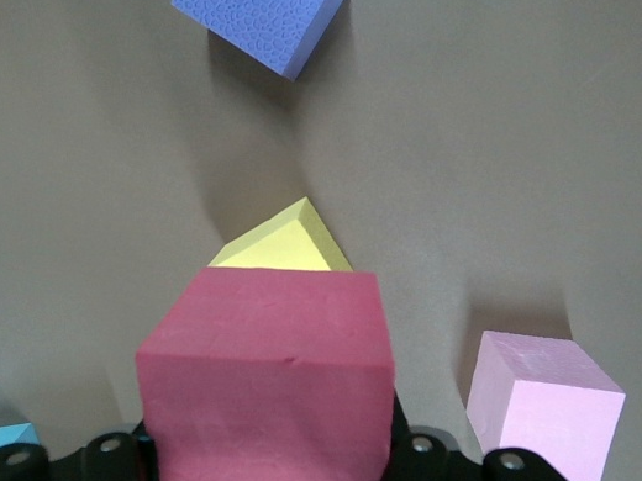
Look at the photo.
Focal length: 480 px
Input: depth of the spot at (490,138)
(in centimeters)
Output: 28.3 cm
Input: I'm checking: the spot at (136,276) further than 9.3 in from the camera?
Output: yes
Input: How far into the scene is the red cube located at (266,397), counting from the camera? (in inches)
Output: 4.4 in
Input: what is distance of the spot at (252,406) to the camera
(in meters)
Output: 0.114 m
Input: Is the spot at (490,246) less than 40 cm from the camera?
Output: yes
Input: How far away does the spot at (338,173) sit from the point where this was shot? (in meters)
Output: 0.292 m
